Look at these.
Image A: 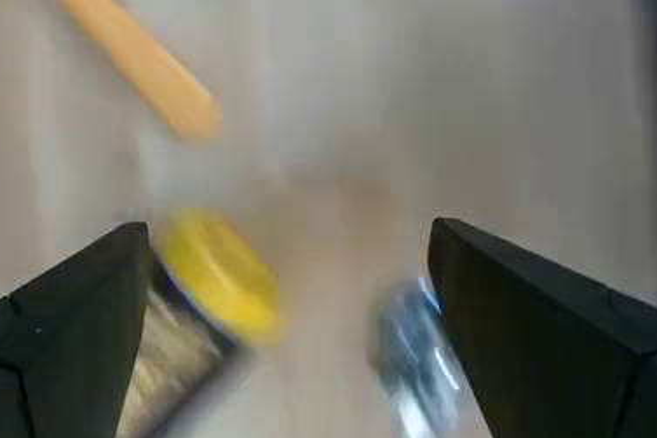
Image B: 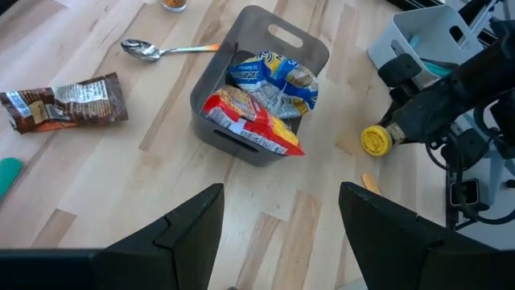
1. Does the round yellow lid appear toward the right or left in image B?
Right.
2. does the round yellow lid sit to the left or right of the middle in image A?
Left.
